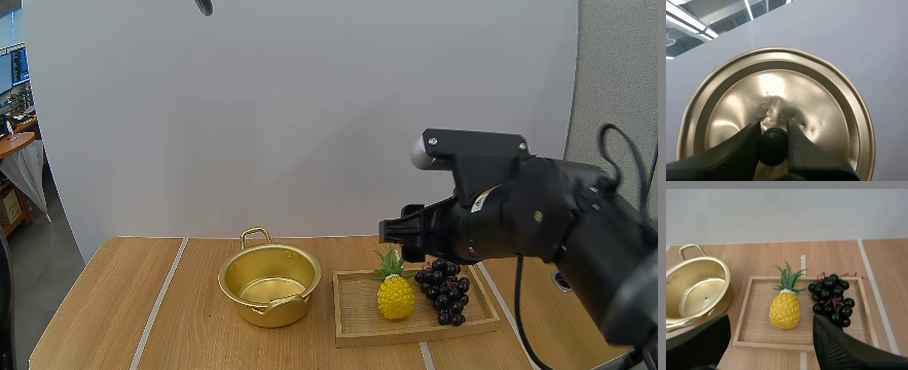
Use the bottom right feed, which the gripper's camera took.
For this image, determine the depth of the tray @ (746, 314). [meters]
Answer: Roughly 0.330m
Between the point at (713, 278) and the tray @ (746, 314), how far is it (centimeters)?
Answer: Roughly 14.7cm
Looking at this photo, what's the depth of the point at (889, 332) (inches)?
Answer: Roughly 11.2in
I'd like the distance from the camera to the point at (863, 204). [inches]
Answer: Roughly 13.9in
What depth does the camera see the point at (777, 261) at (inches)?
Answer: Roughly 16.6in
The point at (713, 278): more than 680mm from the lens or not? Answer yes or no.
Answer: No
